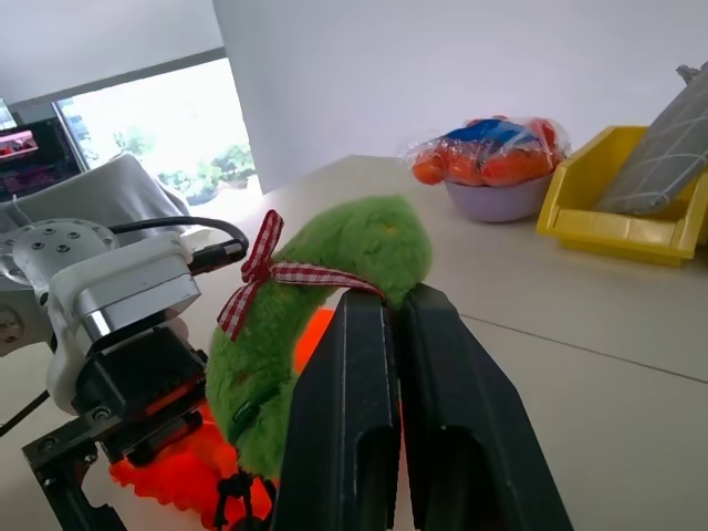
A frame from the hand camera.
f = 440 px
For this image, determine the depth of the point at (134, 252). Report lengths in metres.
~0.169 metres
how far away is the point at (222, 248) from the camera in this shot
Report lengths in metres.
~0.235 metres
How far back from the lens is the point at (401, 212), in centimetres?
~9.7 centimetres
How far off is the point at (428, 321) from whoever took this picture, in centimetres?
~7.8 centimetres
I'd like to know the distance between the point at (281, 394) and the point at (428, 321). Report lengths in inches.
~1.8 inches
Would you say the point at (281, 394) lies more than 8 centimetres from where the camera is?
Yep
